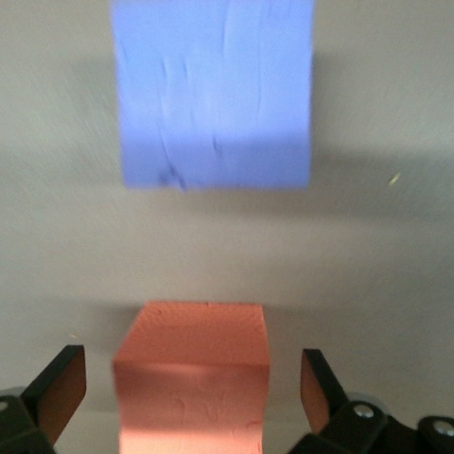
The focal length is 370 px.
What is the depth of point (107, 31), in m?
0.170
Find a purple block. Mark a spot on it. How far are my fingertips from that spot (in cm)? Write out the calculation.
Where the fingertips would meet: at (193, 369), depth ≈ 16.4 cm
Purple block: at (214, 94), depth ≈ 11.7 cm
Forward = object depth − fingertip depth = 11.7 − 16.4 = -4.7 cm
Right of the fingertips ≈ 1.0 cm
Down from the fingertips ≈ -10.6 cm
Straight-line distance = √(forward² + right² + down²) = √((-4.7)² + 1.0² + (-10.6)²) = 11.6 cm
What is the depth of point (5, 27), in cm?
17.2
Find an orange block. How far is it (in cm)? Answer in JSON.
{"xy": [193, 374], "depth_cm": 13.6}
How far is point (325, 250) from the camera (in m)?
0.185
